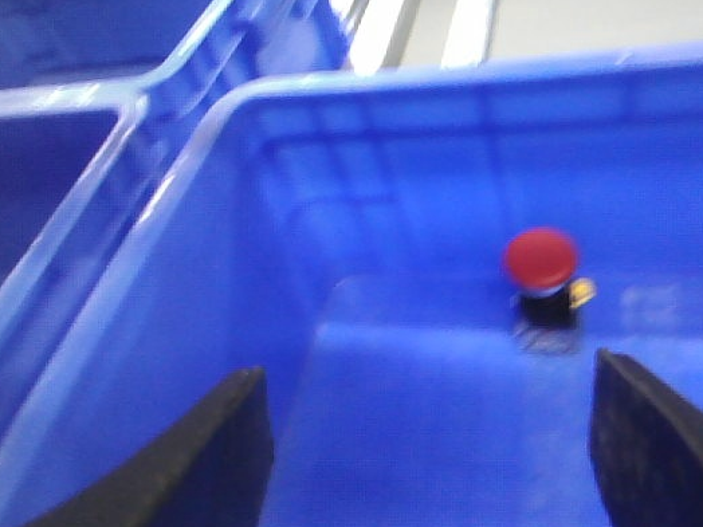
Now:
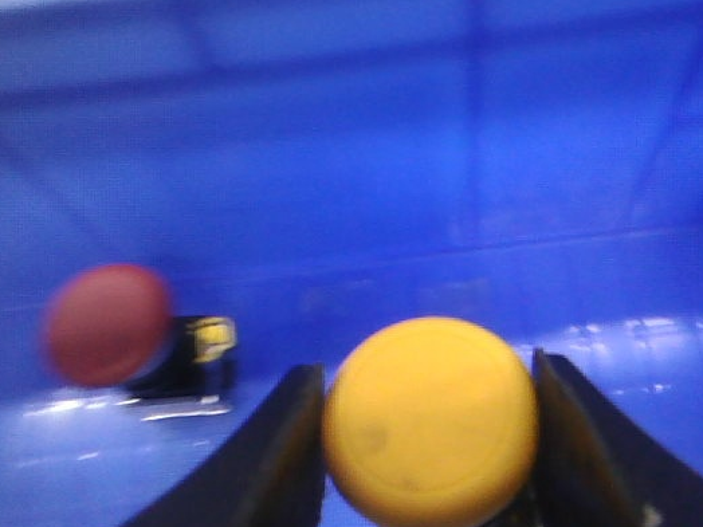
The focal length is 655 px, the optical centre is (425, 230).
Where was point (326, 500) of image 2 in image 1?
on the gripper
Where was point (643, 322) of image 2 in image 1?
out of view
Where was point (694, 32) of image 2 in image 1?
out of view
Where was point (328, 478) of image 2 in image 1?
on the gripper
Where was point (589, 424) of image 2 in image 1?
on the gripper
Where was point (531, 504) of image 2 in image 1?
on the gripper
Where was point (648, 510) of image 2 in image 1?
on the gripper
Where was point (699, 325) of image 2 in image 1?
out of view
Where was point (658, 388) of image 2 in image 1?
out of view
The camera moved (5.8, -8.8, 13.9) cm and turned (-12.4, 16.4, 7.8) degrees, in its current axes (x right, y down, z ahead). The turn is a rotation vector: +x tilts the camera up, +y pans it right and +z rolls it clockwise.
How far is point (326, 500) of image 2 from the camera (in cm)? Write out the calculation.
Same point in image 1: it moves with the camera, so can't triangulate
Estimated depth ≈ 8.2 cm
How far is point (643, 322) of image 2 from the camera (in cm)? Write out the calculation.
Same point in image 1: out of view, so can't triangulate
Estimated depth ≈ 25.5 cm
